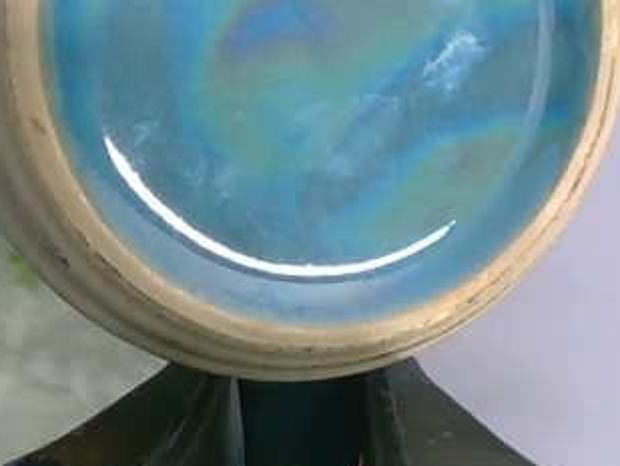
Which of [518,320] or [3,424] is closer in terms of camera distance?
[3,424]

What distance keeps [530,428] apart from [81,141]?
0.797 meters

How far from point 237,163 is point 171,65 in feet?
0.043

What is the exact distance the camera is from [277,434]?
0.112 m

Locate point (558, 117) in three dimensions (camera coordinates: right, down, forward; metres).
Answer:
(0.031, -0.015, 0.098)

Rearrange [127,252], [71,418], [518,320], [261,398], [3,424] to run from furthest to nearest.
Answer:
1. [518,320]
2. [71,418]
3. [3,424]
4. [261,398]
5. [127,252]

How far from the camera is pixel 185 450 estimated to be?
0.082m

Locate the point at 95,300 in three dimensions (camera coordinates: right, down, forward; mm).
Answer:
(-24, 7, 87)

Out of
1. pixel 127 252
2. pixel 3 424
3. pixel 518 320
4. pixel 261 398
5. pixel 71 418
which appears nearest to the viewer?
pixel 127 252

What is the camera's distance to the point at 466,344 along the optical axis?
0.834m

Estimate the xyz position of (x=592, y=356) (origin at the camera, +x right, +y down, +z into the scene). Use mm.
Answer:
(286, 124, 781)

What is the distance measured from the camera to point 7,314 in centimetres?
49.5

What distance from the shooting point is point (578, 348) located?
2.580 ft

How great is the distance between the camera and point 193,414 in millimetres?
92

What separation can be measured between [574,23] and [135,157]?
2.18 inches

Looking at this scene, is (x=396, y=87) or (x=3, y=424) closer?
(x=396, y=87)

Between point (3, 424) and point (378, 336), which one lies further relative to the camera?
point (3, 424)

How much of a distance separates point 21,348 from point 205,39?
0.462m

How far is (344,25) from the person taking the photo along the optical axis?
0.091m

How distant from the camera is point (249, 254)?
93 millimetres

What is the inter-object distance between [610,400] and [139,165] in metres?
0.778

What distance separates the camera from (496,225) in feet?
0.325
